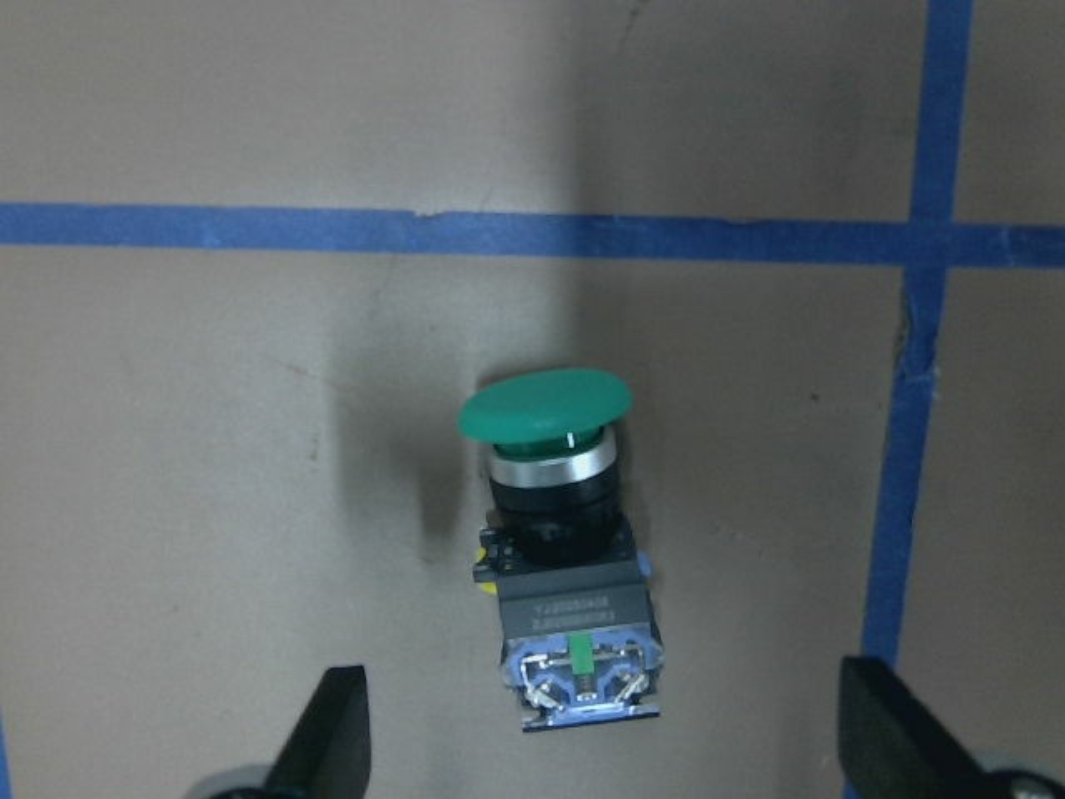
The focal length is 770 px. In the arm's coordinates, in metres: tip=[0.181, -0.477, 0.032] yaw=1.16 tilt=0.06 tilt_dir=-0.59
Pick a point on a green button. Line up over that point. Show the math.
Green button: pixel (559, 406)
Where the gripper would land: (593, 647)
Gap right in the picture ≈ -0.006 m
Gap up in the picture ≈ 0.055 m
Picture right, in the arm's axes = (cos(yaw), sin(yaw)) = (cos(1.16), sin(1.16)) = (0.399, 0.917)
Picture up, in the arm's axes = (-sin(yaw), cos(yaw)) = (-0.917, 0.399)
Move = gap right × picture right + gap up × picture up = -0.006 × (0.399, 0.917) + 0.055 × (-0.917, 0.399) = (-0.053, 0.016) m
Target = tip + move = (0.181, -0.477) + (-0.053, 0.016) = (0.128, -0.461) m
Length of the move = √((-0.053)² + 0.016²) = 0.055 m
Lined up before the move (within 0.02 m)? 0.055 ≥ 0.02, so no
